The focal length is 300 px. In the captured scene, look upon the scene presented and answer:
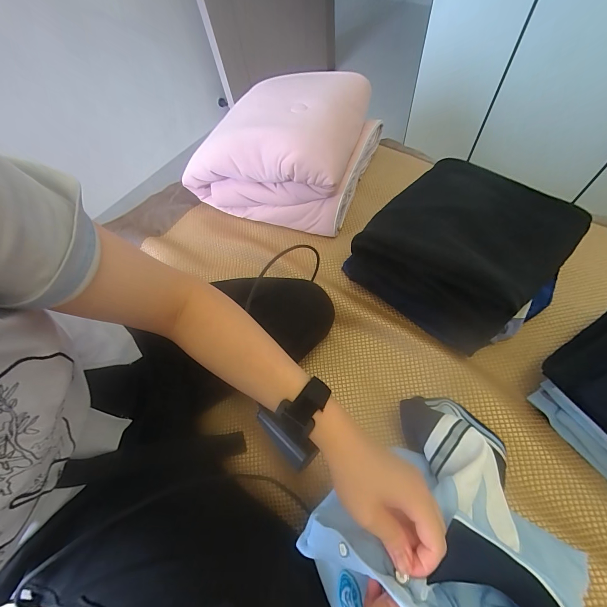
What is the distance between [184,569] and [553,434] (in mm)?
517

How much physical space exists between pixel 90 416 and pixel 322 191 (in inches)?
19.58

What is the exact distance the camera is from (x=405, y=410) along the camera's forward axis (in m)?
0.398

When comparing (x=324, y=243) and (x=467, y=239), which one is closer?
(x=467, y=239)

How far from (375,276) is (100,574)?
0.518 m

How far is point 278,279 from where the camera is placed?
1.629 feet

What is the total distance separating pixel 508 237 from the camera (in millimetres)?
431

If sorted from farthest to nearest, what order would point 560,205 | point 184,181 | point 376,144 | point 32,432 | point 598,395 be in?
point 376,144, point 184,181, point 560,205, point 598,395, point 32,432

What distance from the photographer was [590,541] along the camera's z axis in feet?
1.244

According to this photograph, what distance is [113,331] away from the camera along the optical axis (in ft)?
1.263

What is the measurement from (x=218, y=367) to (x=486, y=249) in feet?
1.282

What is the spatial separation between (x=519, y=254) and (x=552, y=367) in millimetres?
162

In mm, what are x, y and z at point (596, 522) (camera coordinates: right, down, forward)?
(383, 287, 389)

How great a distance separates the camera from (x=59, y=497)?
0.301 m

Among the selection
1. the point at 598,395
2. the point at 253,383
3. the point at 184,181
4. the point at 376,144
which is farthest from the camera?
the point at 376,144

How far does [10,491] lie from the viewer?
0.193 metres

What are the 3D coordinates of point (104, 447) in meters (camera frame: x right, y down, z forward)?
(-0.218, 0.158, 0.326)

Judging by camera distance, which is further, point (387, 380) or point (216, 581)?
point (387, 380)

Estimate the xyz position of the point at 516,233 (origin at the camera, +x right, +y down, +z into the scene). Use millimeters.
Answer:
(311, -102, 434)

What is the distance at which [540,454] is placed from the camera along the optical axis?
0.431 meters

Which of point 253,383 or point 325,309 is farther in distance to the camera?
point 325,309

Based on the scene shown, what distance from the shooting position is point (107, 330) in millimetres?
383

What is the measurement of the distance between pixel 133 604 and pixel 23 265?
1.090ft
